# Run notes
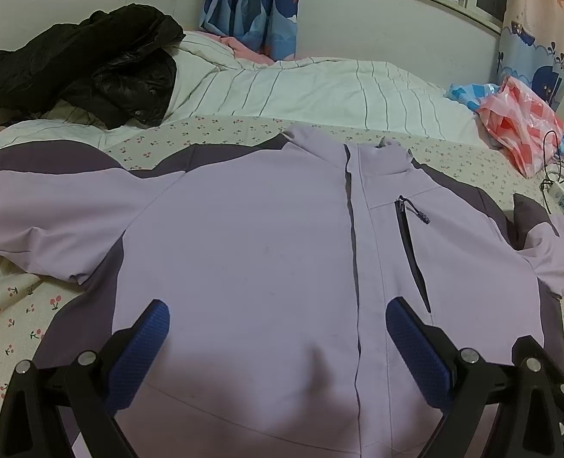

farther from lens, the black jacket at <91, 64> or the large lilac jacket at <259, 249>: black jacket
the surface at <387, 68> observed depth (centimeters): 72.2
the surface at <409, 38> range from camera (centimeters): 72.0
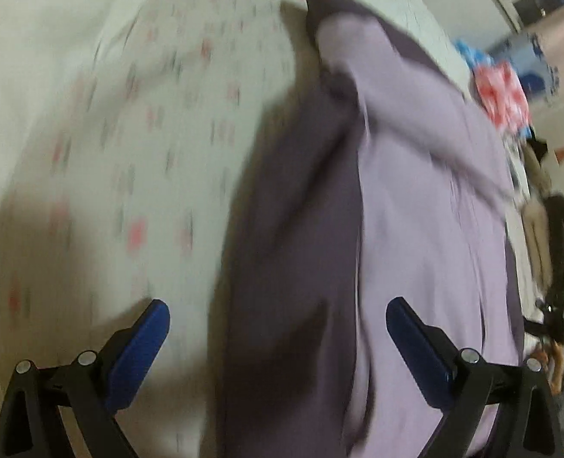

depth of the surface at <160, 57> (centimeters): 14.2
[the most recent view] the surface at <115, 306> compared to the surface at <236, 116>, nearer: surface at <115, 306>
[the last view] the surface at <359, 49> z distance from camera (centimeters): 21.4
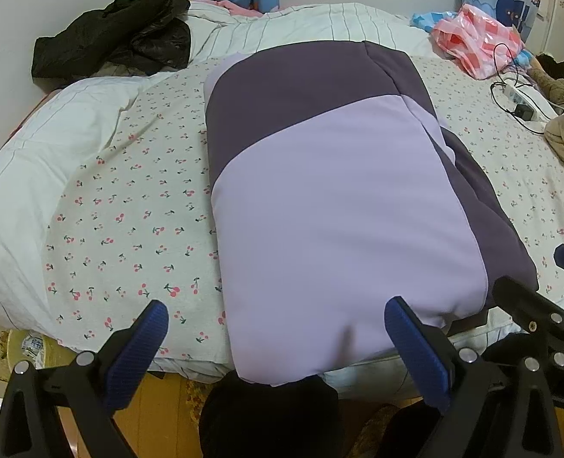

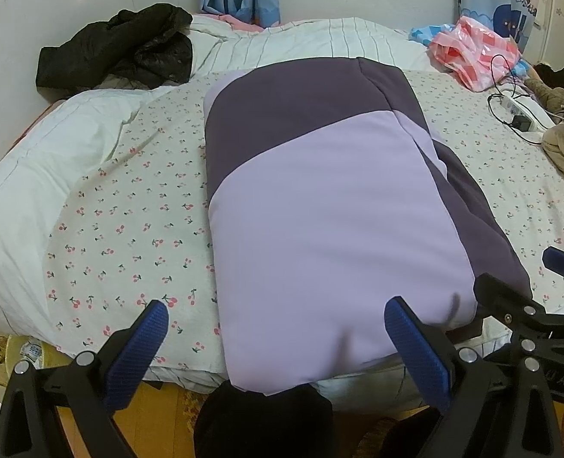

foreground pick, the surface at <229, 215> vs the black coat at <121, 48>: surface at <229, 215>
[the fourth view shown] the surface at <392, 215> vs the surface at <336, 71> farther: surface at <336, 71>
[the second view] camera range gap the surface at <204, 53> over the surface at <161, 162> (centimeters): 4.0
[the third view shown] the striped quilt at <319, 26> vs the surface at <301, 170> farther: striped quilt at <319, 26>
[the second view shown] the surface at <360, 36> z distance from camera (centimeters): 21.4
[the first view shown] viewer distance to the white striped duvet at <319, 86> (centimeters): 59.7
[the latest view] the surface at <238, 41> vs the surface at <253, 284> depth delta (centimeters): 59.3
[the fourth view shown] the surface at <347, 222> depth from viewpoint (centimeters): 16.9
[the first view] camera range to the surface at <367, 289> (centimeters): 20.6
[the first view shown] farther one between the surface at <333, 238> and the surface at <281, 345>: surface at <333, 238>
